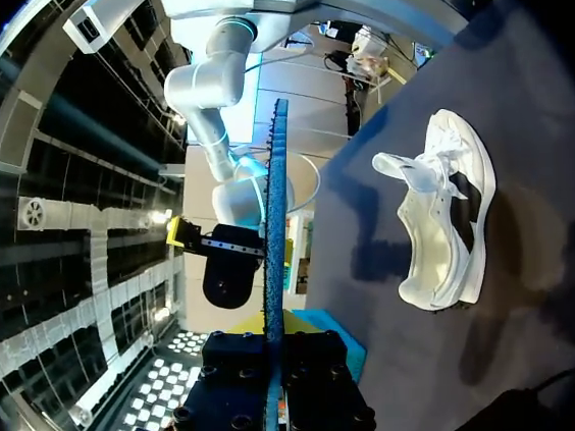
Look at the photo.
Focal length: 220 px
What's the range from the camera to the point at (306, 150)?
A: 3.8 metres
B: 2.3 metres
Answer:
B
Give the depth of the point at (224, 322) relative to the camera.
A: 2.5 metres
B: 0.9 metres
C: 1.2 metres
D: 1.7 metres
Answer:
A
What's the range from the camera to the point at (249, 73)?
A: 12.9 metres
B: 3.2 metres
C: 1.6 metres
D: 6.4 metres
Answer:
C
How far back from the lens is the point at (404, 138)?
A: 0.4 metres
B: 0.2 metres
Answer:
A
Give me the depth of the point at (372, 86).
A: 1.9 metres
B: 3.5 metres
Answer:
A
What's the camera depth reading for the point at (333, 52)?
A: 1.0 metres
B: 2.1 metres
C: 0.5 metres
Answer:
B
